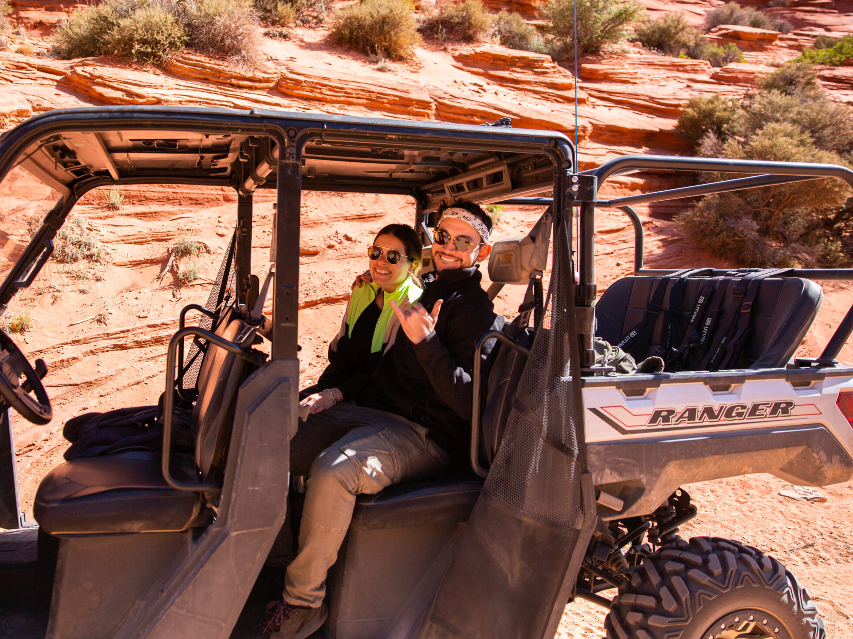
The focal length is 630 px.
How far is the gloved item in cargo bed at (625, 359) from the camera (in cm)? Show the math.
Endpoints: (593, 351), (664, 368)
Physical size ≈ 28.7 cm
Size in pixels = √((664 - 593)² + (368 - 351)²) = 73 px
Distance from the camera = focal length × physical size / size in pixels = 630 × 28.7 / 73 = 247.7 cm
